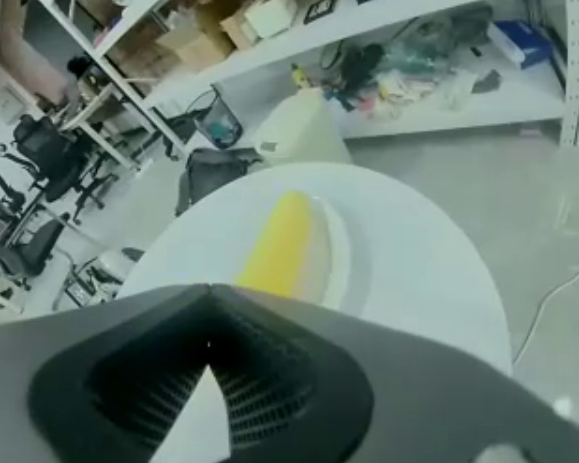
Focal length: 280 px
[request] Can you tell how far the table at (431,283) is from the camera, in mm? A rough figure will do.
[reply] 259 millimetres.
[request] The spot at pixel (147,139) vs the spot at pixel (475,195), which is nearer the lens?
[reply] The spot at pixel (475,195).
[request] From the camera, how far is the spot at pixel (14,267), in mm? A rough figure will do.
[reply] 1236 millimetres.
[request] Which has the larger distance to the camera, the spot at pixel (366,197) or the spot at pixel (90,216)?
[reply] The spot at pixel (90,216).
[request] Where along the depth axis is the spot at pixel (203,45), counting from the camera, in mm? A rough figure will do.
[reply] 966 millimetres.
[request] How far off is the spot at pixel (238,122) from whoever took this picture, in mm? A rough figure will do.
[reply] 1419 millimetres.
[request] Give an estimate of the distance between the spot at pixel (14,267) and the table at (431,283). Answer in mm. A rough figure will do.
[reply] 1984 millimetres.
